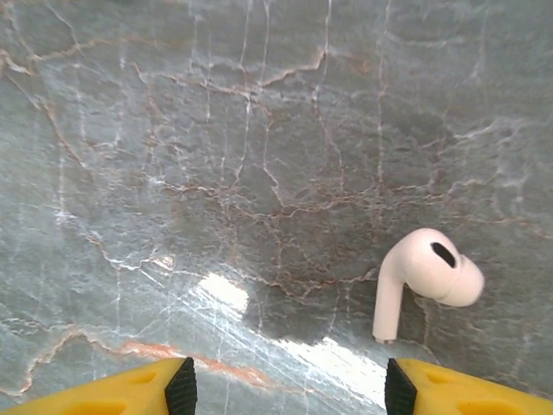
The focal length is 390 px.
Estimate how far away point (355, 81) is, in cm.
9.9
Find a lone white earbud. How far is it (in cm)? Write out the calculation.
Position in the image: (426, 276)
Opposite edges: (375, 299), (466, 256)
Size in pixels = √((466 - 375)² + (299 - 256)²) = 101 px
Physical size ≈ 2.6 cm
Depth = focal length · physical size / size in pixels = 390 · 2.6 / 101 = 10.0 cm
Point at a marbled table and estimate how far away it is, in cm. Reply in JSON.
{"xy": [165, 143], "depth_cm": 11.6}
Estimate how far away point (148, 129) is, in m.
0.116
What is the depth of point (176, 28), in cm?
10.9
